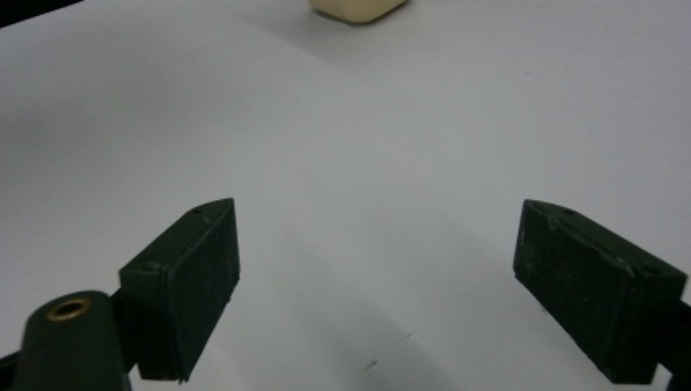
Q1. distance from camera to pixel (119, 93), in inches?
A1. Around 11.1in.

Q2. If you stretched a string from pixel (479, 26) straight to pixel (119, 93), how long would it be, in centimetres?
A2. My estimate is 29.7cm.

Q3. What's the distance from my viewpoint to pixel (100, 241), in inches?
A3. Estimated at 7.4in.

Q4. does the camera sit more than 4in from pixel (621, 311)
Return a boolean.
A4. False

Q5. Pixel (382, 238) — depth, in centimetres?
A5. Estimated at 17.0cm.

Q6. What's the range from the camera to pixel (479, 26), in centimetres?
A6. About 28.9cm from the camera.

